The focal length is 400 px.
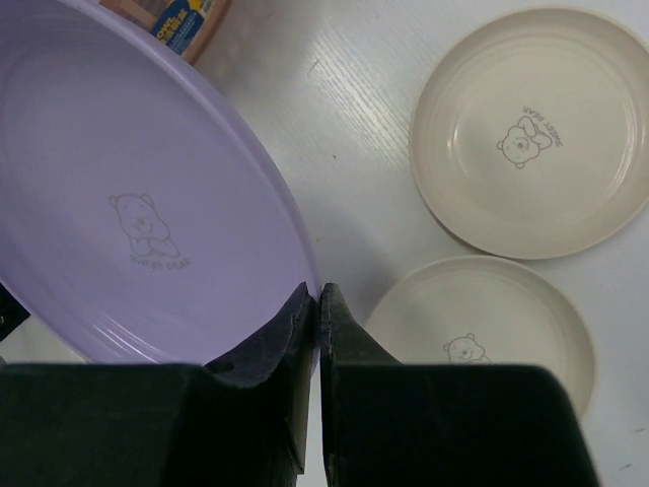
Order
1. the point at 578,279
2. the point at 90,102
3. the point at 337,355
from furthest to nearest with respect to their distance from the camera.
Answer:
the point at 578,279 → the point at 90,102 → the point at 337,355

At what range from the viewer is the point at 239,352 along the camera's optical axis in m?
0.084

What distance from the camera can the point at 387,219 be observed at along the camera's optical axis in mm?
366

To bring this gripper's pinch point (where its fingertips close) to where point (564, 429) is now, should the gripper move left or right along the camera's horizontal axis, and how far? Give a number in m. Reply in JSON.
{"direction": "right", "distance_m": 0.023}

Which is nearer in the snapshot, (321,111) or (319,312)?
(319,312)

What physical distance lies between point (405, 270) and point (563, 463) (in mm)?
343

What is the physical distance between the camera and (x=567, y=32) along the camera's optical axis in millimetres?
318

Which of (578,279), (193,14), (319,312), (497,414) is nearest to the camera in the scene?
(497,414)

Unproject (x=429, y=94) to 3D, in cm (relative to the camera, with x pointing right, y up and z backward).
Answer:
(8.4, 12.8, -34.6)

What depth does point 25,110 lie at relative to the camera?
0.159 m

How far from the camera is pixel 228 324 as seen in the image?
0.189 metres

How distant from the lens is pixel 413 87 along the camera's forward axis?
0.350 metres

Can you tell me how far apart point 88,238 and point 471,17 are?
33.6 cm

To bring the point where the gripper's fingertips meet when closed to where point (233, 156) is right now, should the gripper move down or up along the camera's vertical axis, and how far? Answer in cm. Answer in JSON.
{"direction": "up", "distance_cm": 4.8}

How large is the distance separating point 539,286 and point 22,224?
1.175ft

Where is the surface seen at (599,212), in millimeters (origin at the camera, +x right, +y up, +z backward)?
(221, 24, -327)

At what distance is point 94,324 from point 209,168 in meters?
0.130

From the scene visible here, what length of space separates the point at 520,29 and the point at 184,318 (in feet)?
1.113

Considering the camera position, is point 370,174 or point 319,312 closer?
point 319,312

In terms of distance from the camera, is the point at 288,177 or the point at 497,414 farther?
the point at 288,177

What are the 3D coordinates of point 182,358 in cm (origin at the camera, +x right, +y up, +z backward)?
(-7.9, -6.1, -20.8)

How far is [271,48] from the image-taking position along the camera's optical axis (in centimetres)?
36.9

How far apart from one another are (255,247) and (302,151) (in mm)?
231

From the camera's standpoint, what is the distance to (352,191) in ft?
1.210

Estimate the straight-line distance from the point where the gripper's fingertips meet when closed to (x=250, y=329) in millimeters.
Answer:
52

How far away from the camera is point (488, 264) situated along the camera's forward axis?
0.343 meters

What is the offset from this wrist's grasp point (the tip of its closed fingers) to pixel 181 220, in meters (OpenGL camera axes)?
(-0.059, 0.027, -0.019)
